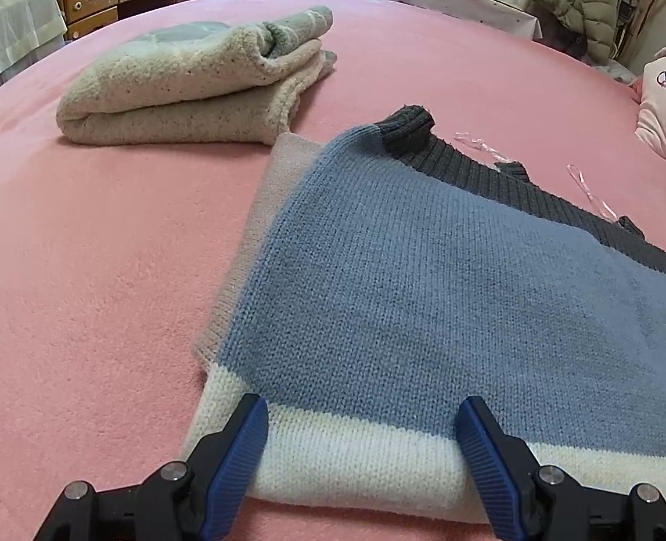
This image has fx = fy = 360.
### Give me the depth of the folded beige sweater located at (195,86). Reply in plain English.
Looks like 217 mm.

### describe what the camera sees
Two black and blue gripper fingers are over a blue, white and dark grey knit garment on a pink fuzzy surface, with a folded speckled beige knit behind it and some furniture and clothing in the background.

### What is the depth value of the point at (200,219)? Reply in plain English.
192 mm, roughly.

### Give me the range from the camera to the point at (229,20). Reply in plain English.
About 539 mm.

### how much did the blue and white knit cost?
Can't tell from the photo.

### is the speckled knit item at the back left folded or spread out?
It's folded into a thick bundle.

